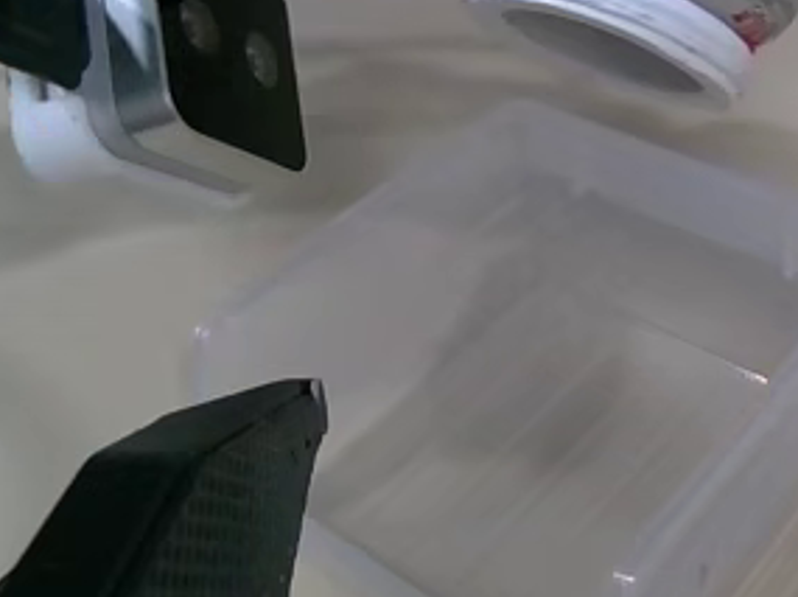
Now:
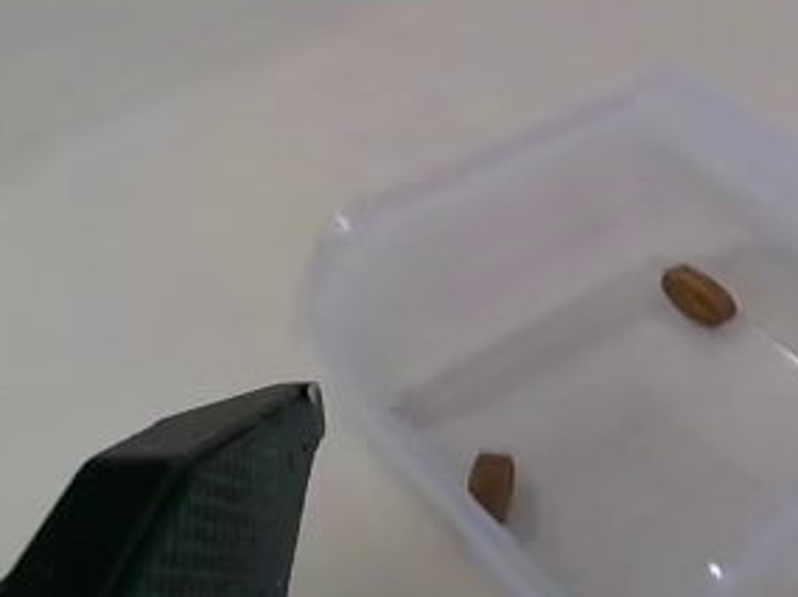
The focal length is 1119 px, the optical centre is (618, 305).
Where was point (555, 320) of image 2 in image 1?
[443, 367]
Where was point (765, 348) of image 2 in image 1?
[653, 342]
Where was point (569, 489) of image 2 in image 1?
[485, 531]
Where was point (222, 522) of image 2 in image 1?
on the gripper
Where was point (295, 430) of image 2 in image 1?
on the gripper
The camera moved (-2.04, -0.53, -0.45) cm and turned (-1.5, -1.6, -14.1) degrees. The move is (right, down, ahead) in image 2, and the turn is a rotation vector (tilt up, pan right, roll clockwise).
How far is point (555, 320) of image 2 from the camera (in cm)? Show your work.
In image 1: (443, 367)
Lens distortion: small
Corrected for the turn = (443, 367) rotated by (1.5, 1.6, 14.1) degrees = (468, 297)
Disparity in x = 468 - 555 = -87 px
Pixels from centre = 468 - 618 = -150 px
Depth = (focal length × move right - pixels from centre × move ahead) / disparity = (1119 × (-2.04) - (-150) × (-0.45)) / (-87) = (-2282.76 - 67.5) / (-87) = -2350.26 / (-87) = 27.0 cm
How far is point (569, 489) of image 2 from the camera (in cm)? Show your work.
In image 1: (485, 531)
Lens distortion: small
Corrected for the turn = (485, 531) rotated by (1.5, 1.6, 14.1) degrees = (470, 465)
Disparity in x = 470 - 569 = -99 px
Pixels from centre = 470 - 618 = -148 px
Depth = (focal length × move right - pixels from centre × move ahead) / disparity = (1119 × (-2.04) - (-148) × (-0.45)) / (-99) = (-2282.76 - 66.6) / (-99) = -2349.36 / (-99) = 23.7 cm
